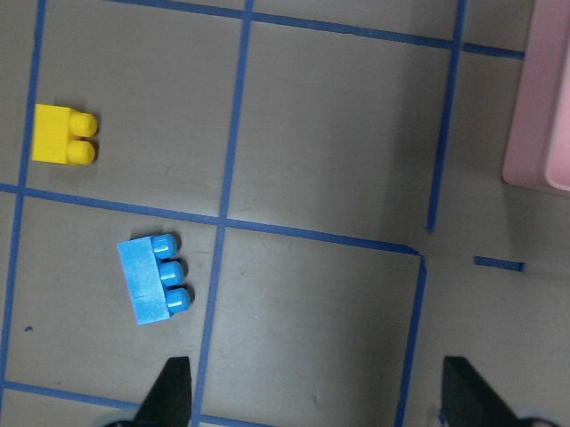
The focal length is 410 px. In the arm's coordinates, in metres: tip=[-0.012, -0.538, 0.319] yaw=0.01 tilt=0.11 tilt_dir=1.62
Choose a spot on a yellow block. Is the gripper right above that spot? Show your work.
Yellow block: at (60, 126)
Where the gripper would land: (302, 263)
Gap right in the picture ≈ -0.262 m
Gap up in the picture ≈ 0.162 m
Picture right, in the arm's axes = (cos(yaw), sin(yaw)) = (cos(0.01), sin(0.01)) = (1.000, 0.010)
Picture up, in the arm's axes = (-sin(yaw), cos(yaw)) = (-0.010, 1.000)
Move = gap right × picture right + gap up × picture up = -0.262 × (1.000, 0.010) + 0.162 × (-0.010, 1.000) = (-0.264, 0.159) m
Target = tip + move = (-0.012, -0.538) + (-0.264, 0.159) = (-0.276, -0.379) m
Length of the move = √((-0.264)² + 0.159²) = 0.308 m
Lined up (within 0.02 m)? 0.308 ≥ 0.02, so no
